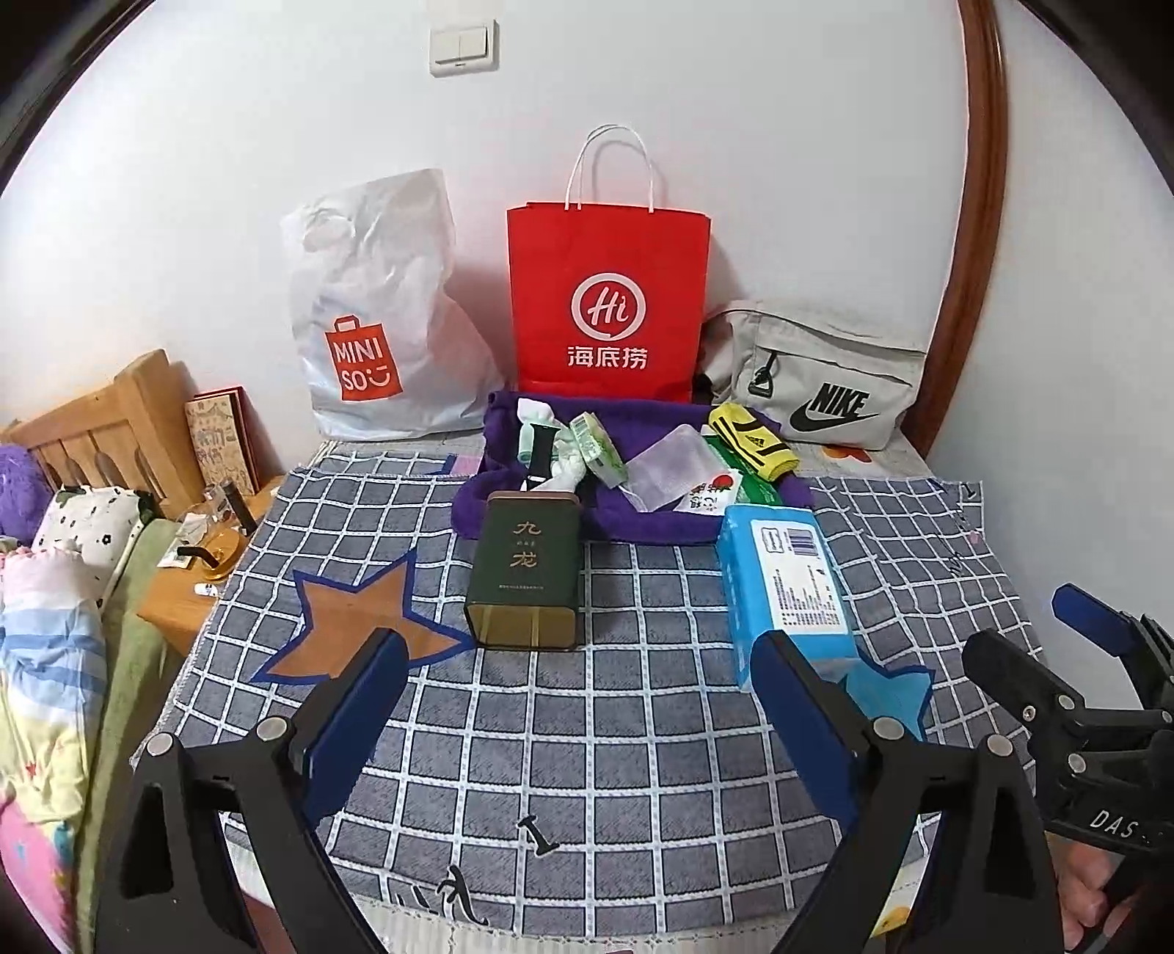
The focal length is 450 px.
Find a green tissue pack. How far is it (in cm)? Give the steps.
Pixel: (599, 448)
Opposite edges: (578, 416), (618, 486)
Apparent span = sqrt((618 - 578)^2 + (486 - 416)^2) = 81 px
Real span: about 8.6 cm
Distance from the camera = focal length * real span / apparent span = 450 * 8.6 / 81 = 47.8 cm
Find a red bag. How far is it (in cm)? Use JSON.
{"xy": [610, 294], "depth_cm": 47.4}
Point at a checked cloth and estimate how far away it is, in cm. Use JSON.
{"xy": [588, 734], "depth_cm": 28.9}
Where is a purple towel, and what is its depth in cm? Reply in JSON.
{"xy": [646, 522], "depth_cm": 40.5}
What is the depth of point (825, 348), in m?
0.500
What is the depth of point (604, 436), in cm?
46.7
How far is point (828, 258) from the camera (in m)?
0.525
